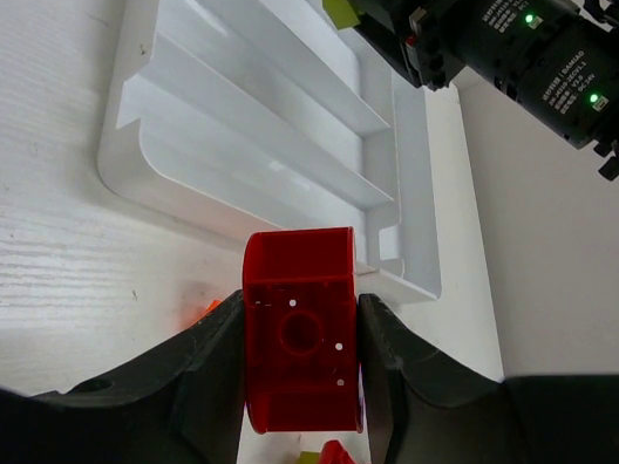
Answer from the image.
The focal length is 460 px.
Operator: So how far away from us is the spot at pixel [602, 149] in this picture? Roughly is fine. Reply in plain English.
Robot: 10 inches.
Operator: What's the camera's distance to the red brick near [301, 363]? Roughly is fine. Reply in plain English.
Robot: About 5 inches from the camera.
Operator: The tray near [246, 106] — depth? Roughly is fine. Reply in plain English.
Robot: Roughly 12 inches from the viewpoint.
Operator: in the picture how much farther away the spot at pixel [376, 257] is than the spot at pixel [39, 25]
Roughly is fine. Reply in plain English.
Robot: Just about 8 inches.
Operator: depth of the spot at pixel [122, 11]
Roughly is fine. Reply in plain English.
Robot: That's 10 inches.
Operator: The spot at pixel [378, 110] and the spot at pixel [259, 423]: which is further from the camera? Reply in plain English.
Robot: Probably the spot at pixel [378, 110].
